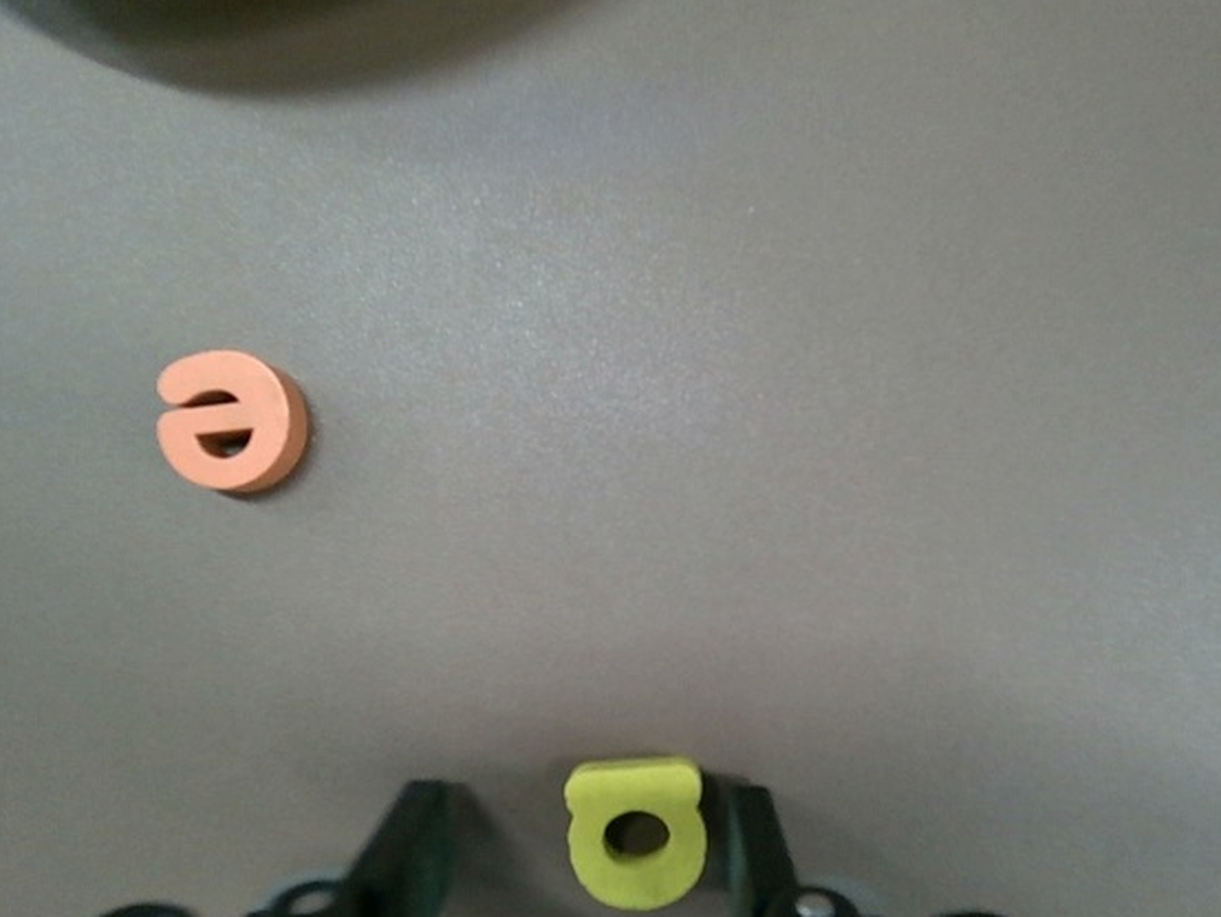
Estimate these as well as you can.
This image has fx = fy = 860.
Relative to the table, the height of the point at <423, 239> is 0 centimeters.
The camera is 16 centimeters above the table.
